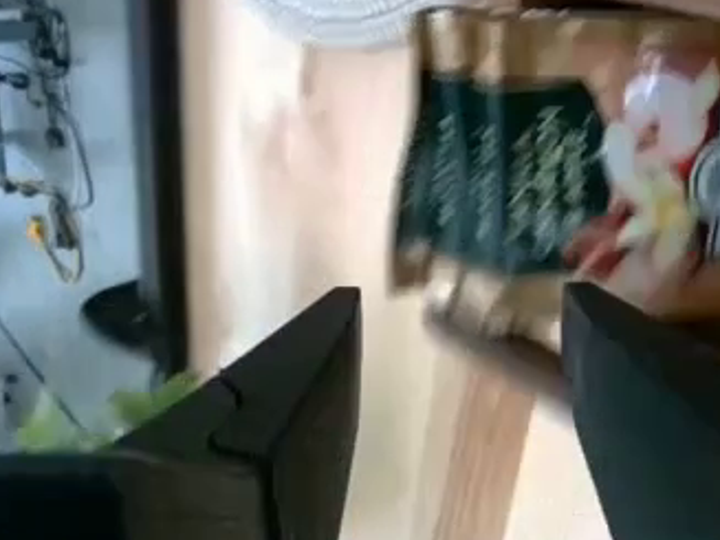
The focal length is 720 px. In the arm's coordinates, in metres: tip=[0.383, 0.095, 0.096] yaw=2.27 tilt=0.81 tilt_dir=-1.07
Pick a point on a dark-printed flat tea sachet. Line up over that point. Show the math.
Dark-printed flat tea sachet: at (586, 179)
Spot straight below the gripper: (646, 247)
Offset right in the image ≈ -0.010 m
Offset up in the image ≈ 0.014 m
Image right, in the arm's axes = (cos(yaw), sin(yaw)) = (cos(2.27), sin(2.27)) = (-0.644, 0.765)
Image up, in the arm's axes = (-sin(yaw), cos(yaw)) = (-0.765, -0.644)
Move = offset right * image right + offset up * image up = -0.010 * (-0.644, 0.765) + 0.014 * (-0.765, -0.644) = (-0.004, -0.017) m
Goal = tip + move = (0.383, 0.095) + (-0.004, -0.017) = (0.379, 0.078) m
Distance to move = sqrt((-0.004)^2 + (-0.017)^2) = 0.017 m
Already lined up (within 0.02 m)? 0.017 < 0.02, so yes
